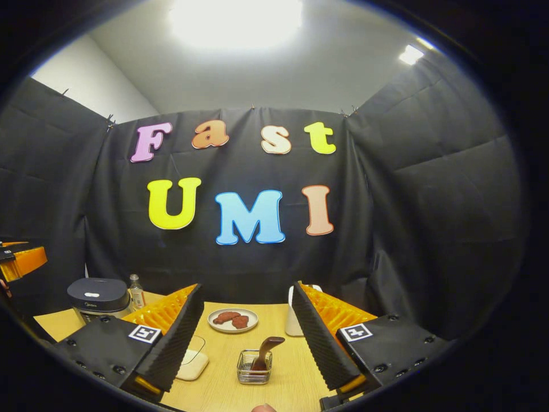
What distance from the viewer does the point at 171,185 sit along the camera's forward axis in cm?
97.9

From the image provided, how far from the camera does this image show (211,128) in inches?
44.10

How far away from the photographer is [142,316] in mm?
66

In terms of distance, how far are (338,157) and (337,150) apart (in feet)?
0.220

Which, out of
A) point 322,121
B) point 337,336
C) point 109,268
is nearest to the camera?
point 337,336

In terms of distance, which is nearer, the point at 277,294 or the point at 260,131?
the point at 277,294

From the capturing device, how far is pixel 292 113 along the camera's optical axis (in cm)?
127.8

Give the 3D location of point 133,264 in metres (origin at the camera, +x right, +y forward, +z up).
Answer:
(-0.843, 0.822, -0.410)

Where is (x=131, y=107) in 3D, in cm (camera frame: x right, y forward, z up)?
(-202.6, 171.6, 171.3)

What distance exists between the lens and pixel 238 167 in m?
1.080

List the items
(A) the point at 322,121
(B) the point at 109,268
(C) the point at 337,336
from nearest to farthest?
(C) the point at 337,336 < (B) the point at 109,268 < (A) the point at 322,121

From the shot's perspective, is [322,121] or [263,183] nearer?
[263,183]

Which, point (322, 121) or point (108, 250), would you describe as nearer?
point (108, 250)

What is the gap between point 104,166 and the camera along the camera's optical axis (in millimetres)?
885

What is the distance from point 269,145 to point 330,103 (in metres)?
2.209

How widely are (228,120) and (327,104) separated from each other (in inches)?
86.08

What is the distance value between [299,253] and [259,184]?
513 mm

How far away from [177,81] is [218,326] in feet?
10.358

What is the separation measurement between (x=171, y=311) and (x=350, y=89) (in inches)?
123.73

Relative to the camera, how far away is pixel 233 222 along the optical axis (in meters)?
1.003

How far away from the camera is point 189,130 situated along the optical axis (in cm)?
109.4

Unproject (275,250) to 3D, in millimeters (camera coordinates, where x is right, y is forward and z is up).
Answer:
(12, 1010, -285)

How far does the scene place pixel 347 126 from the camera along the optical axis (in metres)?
1.273
